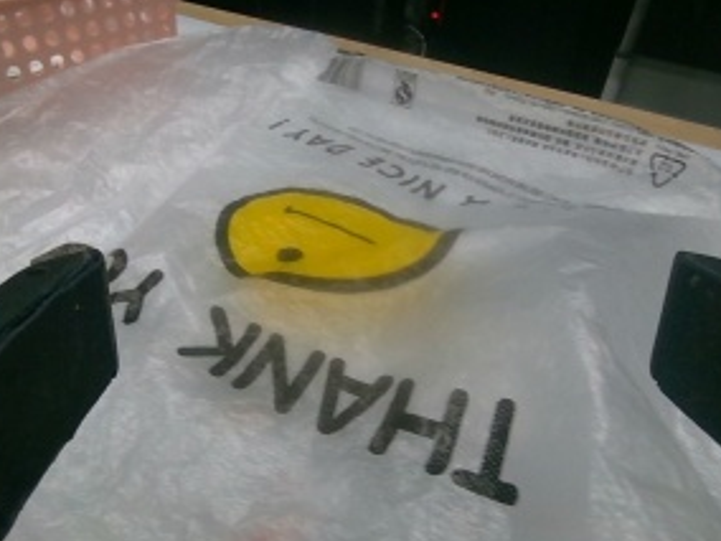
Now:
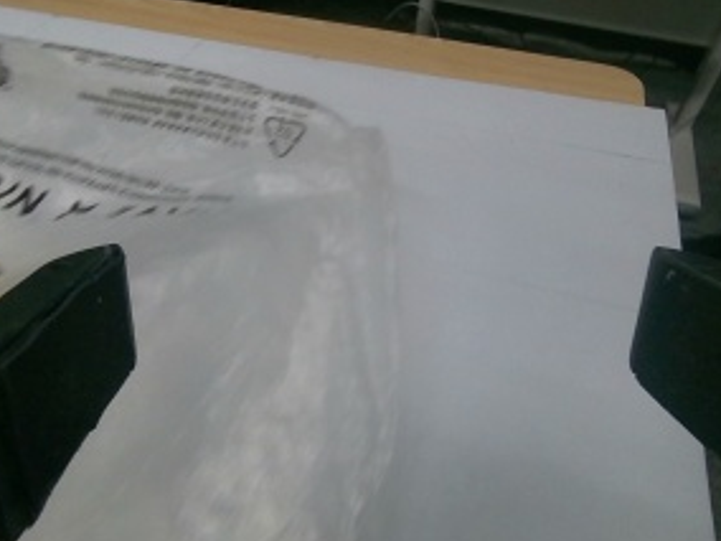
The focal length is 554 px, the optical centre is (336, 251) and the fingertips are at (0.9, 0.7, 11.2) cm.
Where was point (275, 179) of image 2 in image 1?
[651, 202]
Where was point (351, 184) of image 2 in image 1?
out of view
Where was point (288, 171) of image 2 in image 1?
[663, 198]
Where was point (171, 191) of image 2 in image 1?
[553, 199]
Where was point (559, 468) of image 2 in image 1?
out of view
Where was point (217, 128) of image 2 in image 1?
[604, 156]
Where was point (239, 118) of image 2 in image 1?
[627, 151]
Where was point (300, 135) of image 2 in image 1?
[679, 172]
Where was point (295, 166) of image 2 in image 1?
[670, 195]
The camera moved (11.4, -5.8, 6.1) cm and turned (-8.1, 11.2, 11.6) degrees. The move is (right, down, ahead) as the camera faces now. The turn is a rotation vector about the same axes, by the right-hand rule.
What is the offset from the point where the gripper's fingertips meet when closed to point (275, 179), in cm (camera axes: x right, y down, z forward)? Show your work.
Match in image 1: (651, 202)
Lens distortion: small
With the camera's turn undone = (651, 202) rotated by (8.1, -11.2, -11.6) degrees = (505, 80)
Parallax in x = 505 − 275 = 230 px
Pixels from centre = 505 − 336 = 169 px
Depth = (focal length × move right − pixels from centre × move ahead) / parallax = (554 × 11.4 − 169 × 6.1) / 230 = (6315.6 − 1030.9) / 230 = 5284.7 / 230 = 23.0 cm
Right of the camera = (x − centre x) × depth / focal length = (275 − 336) × 23.0 / 554 = -2.5 cm
Down from the camera = (y − centre y) × depth / focal length = (179 − 251) × 23.0 / 554 = -3.0 cm
Offset = (right, down, depth) − fingertips = (-2.5, -3.0, 23.0) − (0.9, 0.7, 11.2) = (-3.4, -3.7, 11.8) cm
Would the fingertips close on that exact spot? no
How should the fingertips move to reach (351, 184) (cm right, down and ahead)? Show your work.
Match in image 1: out of view, so can't triangulate
Depth by eye ≈ 22.2 cm
Right of the camera = (x − centre x) × depth / focal length = (351 − 336) × 22.2 / 554 = 0.6 cm
Down from the camera = (y − centre y) × depth / focal length = (184 − 251) × 22.2 / 554 = -2.7 cm
Offset = (right, down, depth) − fingertips = (0.6, -2.7, 22.2) − (0.9, 0.7, 11.2) = (-0.3, -3.4, 11.0) cm
Would the fingertips close on that exact spot? no
